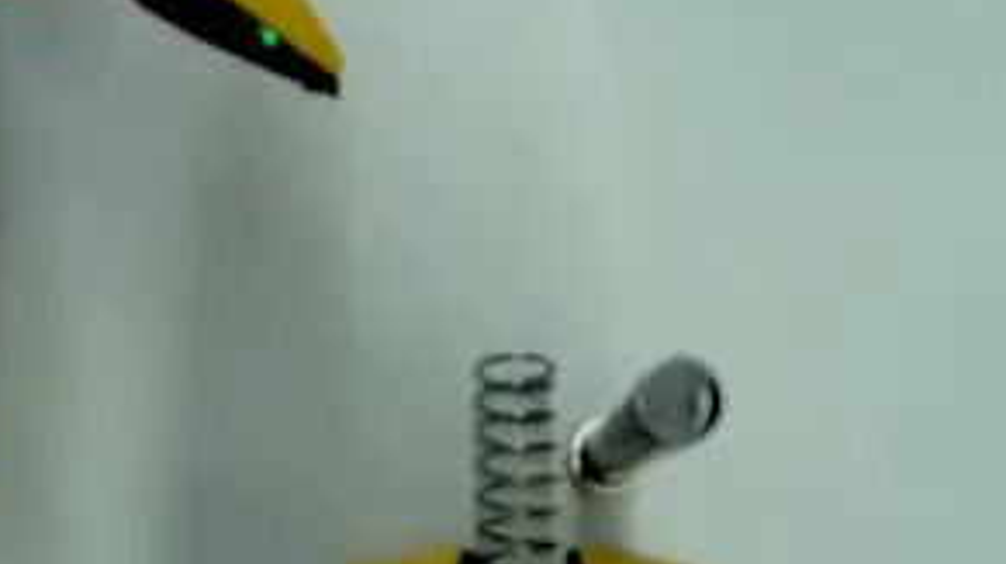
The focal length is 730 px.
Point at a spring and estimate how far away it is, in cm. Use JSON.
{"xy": [523, 531], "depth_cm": 12.9}
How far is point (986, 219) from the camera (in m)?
0.167
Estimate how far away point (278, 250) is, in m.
0.154
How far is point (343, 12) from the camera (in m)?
0.184
